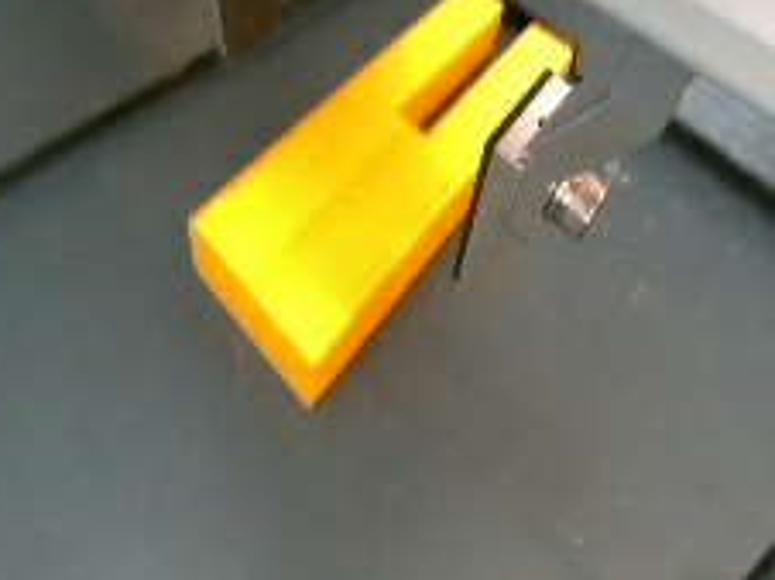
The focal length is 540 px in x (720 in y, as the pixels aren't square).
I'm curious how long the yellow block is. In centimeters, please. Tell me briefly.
15.0 centimetres, roughly.
